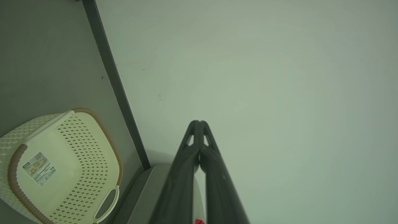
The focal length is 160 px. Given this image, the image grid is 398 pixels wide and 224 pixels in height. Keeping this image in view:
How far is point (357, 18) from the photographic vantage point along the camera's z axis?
50.7 centimetres

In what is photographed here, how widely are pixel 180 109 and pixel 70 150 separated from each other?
0.419 metres

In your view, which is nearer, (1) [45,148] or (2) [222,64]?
(1) [45,148]

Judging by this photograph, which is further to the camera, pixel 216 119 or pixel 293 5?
pixel 216 119

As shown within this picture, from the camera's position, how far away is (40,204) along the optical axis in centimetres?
38.1

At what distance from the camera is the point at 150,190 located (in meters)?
0.749

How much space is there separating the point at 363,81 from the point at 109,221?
3.817ft

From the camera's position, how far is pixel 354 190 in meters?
0.777

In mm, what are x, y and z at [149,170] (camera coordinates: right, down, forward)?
(-281, 331, 869)

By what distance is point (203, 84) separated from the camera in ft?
2.158

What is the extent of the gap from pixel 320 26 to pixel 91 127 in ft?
2.545

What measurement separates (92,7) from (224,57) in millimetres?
515

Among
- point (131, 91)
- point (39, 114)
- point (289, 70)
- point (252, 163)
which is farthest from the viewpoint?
point (252, 163)

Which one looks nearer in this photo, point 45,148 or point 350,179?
point 45,148

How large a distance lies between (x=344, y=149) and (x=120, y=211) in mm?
1073

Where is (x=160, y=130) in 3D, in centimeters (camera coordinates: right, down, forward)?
(-18.5, 9.2, 76.3)

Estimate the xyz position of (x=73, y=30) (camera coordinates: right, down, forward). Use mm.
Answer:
(-451, -295, 555)

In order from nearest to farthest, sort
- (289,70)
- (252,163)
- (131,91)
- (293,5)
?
(293,5) → (289,70) → (131,91) → (252,163)

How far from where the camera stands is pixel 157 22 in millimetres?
577

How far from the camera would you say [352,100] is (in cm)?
62.0

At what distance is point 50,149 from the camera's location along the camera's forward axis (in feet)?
1.414

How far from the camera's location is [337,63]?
1.874 feet

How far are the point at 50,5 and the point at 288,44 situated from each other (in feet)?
2.599
